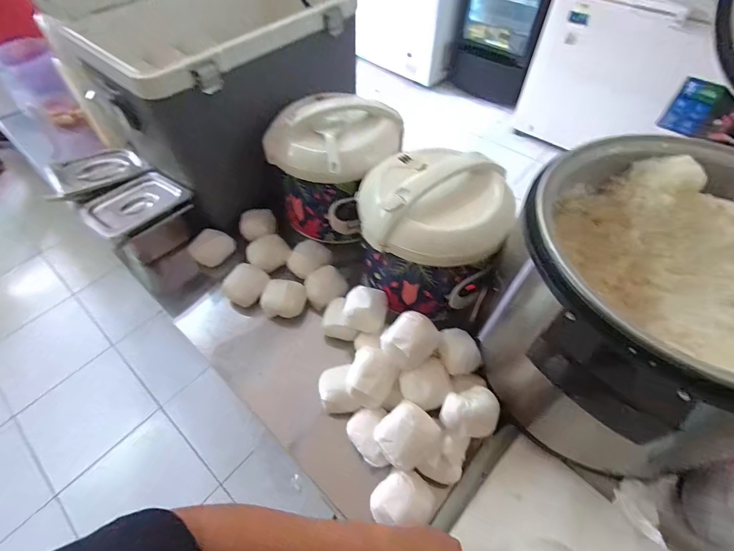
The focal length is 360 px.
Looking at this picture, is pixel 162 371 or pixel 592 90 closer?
pixel 162 371

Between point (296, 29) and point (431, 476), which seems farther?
point (296, 29)

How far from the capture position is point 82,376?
5.046 feet

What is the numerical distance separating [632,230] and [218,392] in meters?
1.434

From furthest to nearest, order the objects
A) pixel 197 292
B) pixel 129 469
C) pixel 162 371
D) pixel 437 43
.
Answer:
pixel 437 43, pixel 162 371, pixel 129 469, pixel 197 292

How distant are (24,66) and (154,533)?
1428 mm

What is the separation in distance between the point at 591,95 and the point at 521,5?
68.5 cm

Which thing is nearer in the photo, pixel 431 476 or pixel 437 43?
pixel 431 476

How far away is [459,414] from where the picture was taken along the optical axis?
19.50 inches

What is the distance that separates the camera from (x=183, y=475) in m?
1.325

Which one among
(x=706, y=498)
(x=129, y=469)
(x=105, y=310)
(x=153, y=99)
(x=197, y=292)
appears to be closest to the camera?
(x=706, y=498)

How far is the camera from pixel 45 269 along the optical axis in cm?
206.2

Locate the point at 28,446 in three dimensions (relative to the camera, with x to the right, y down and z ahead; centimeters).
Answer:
(-135.2, 68.2, 145.4)

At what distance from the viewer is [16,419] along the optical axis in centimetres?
143.4

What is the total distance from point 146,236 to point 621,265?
0.829 m

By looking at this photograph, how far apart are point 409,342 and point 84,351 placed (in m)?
1.689

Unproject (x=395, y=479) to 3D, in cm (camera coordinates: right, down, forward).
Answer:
(3.9, 27.7, 49.5)

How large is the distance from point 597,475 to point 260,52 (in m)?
0.858

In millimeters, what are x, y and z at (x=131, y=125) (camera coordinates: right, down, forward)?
(-428, -274, 662)

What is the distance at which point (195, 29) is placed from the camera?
85.6cm

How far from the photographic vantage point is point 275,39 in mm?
655

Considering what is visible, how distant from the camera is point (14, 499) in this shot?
1481 millimetres

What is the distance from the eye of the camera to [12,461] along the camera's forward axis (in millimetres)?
1456
